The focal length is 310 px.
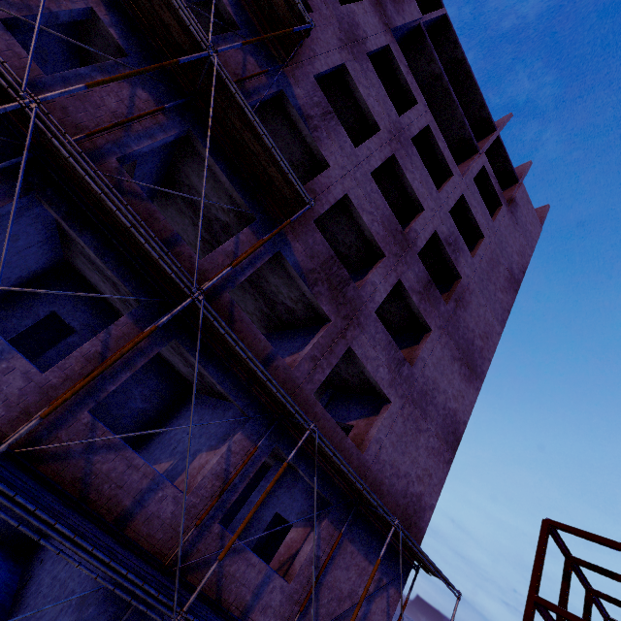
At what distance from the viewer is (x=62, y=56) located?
377 inches

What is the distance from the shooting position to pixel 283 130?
12.0 m

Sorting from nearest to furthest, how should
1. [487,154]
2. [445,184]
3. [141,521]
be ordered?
1. [141,521]
2. [445,184]
3. [487,154]

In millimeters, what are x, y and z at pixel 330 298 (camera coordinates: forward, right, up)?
(10453, 670, 408)

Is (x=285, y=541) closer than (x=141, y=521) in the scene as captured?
No

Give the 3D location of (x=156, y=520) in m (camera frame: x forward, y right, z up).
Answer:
(6.76, -3.35, -4.57)

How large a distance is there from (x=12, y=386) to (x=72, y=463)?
1829 mm

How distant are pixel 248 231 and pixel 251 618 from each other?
9972 mm

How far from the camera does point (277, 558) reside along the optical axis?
31.7ft

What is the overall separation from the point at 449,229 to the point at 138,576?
16686 millimetres

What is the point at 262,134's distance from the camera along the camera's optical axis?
7.59 m

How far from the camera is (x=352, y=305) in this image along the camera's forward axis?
11.0 metres

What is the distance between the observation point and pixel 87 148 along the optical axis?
22.7 feet

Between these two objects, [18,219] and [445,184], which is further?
[445,184]

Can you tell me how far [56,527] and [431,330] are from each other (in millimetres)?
12986

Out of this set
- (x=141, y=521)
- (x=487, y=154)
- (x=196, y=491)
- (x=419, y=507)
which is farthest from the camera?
(x=487, y=154)

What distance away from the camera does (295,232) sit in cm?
997

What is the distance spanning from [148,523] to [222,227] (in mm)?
9060

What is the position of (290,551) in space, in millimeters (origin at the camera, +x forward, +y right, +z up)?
(9578, -614, -7438)

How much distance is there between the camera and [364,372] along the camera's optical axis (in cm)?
1127

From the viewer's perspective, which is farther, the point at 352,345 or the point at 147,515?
the point at 352,345

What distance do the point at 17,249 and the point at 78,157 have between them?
587 cm

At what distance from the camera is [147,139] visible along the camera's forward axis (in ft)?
25.2
